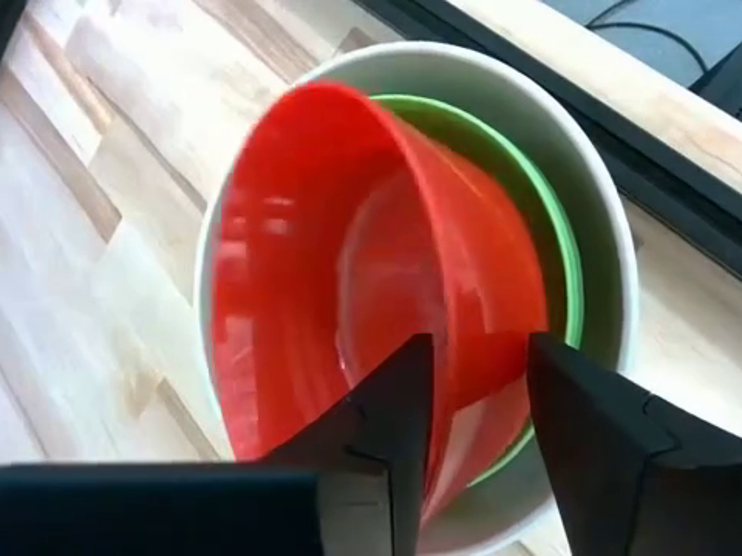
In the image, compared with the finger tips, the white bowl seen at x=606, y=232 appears higher.
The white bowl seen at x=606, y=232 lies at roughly 118 millimetres from the camera.
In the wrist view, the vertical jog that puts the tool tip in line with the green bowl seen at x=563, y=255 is 16 millimetres up.
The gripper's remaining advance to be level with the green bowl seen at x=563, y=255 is 25 millimetres.
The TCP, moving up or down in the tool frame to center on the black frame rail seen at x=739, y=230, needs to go 14 millimetres up.
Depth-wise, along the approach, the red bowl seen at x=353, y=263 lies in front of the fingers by 68 millimetres.
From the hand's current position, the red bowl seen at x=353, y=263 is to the left.
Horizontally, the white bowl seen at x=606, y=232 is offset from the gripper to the right.
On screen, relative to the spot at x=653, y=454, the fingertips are higher.
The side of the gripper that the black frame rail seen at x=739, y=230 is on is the right.
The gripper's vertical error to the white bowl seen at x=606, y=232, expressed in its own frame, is 24 millimetres up.
